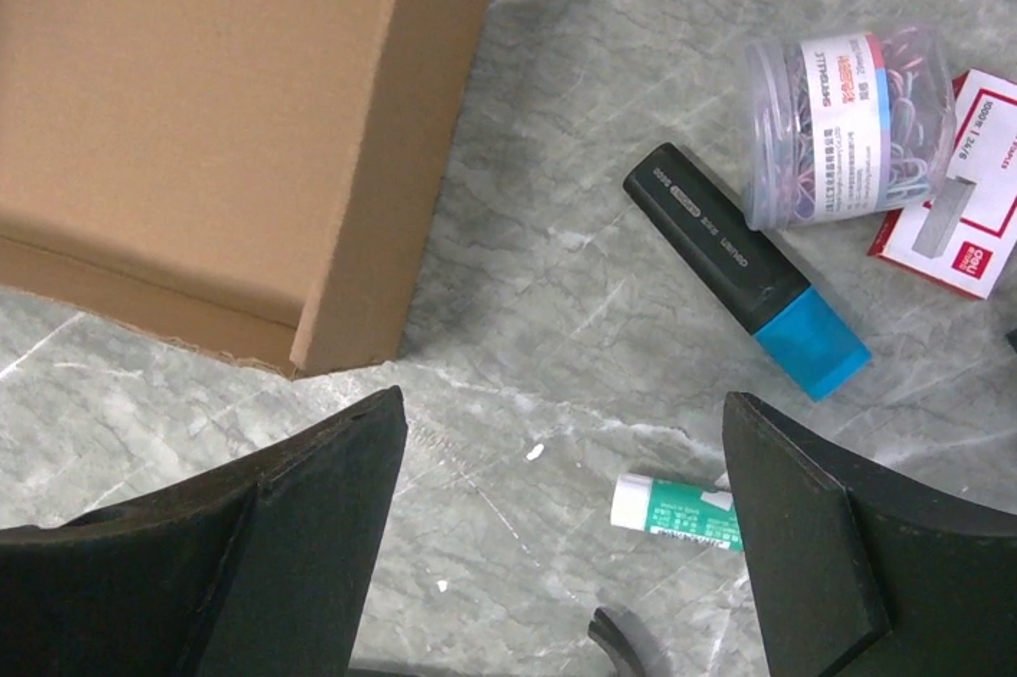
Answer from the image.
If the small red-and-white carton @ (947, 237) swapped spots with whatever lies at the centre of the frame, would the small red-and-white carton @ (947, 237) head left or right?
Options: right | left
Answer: left
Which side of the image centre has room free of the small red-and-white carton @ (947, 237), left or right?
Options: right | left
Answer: left
